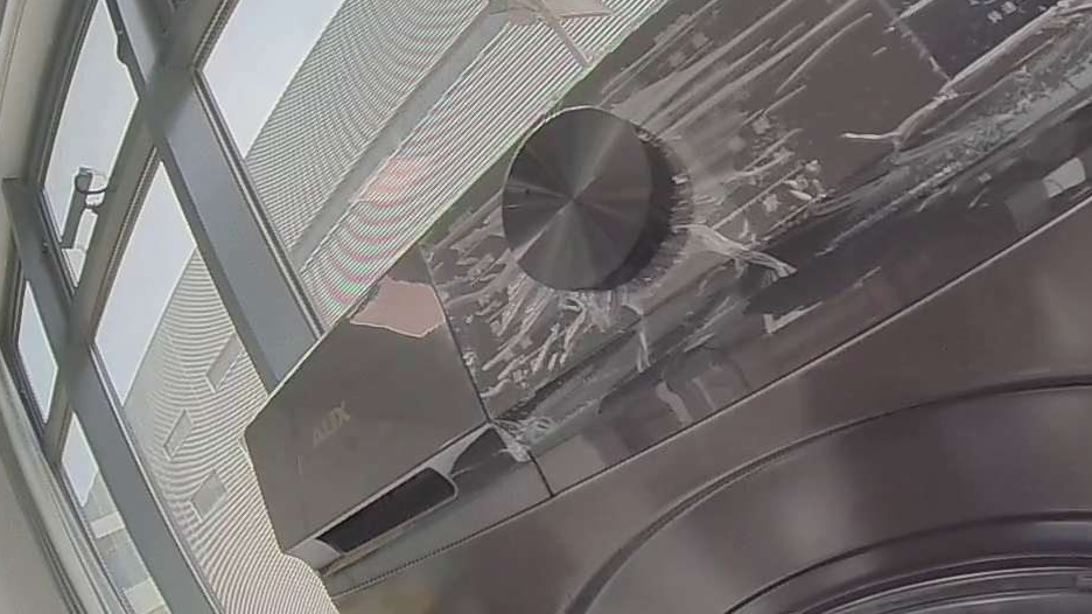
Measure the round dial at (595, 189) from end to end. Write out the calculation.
Physical size ≈ 5.9 cm
Opposite edges: (533, 276), (639, 128)
Apparent size = √((639 - 533)² + (276 - 128)²) = 182 px
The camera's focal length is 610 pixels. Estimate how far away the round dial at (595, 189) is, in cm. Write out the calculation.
Depth = focal length · physical size / apparent size = 610 · 5.9 / 182 = 19.8 cm
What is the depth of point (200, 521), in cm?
194.6
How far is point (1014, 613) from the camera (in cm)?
16.4
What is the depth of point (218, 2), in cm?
125.7
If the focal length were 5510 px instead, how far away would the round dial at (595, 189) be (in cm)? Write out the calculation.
Depth = focal length · physical size / apparent size = 5510 · 5.9 / 182 = 178.6 cm
